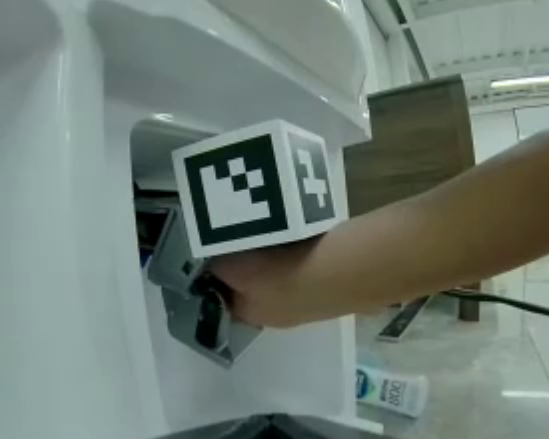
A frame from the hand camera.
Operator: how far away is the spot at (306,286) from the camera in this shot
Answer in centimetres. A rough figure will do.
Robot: I'd say 17cm.
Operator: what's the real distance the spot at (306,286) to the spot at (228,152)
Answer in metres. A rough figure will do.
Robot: That's roughly 0.09m.
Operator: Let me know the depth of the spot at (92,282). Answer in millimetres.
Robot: 96mm.
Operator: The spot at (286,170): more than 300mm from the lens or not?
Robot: no
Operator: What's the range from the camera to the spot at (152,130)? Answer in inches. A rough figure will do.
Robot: Roughly 7in from the viewpoint.
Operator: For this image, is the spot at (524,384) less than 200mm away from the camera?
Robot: no
